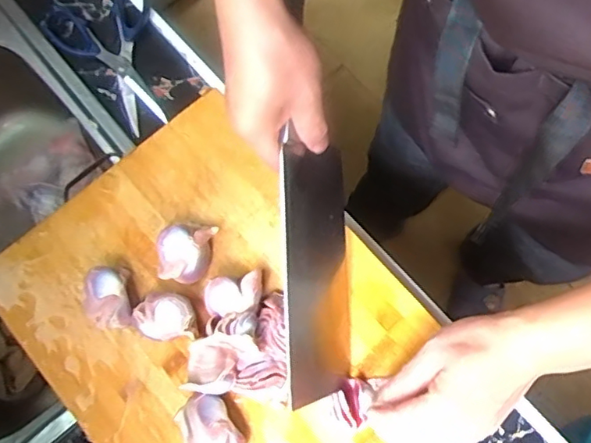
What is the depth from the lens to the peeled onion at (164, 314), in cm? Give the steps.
Edges: (131, 316), (196, 316)
Real size across the line of sight ≈ 5.4 cm
Apparent size = 196 − 131 = 65 px
Focal length ≈ 560 px
Depth = focal length × real size ÷ apparent size = 560 × 5.4 ÷ 65 = 46.5 cm
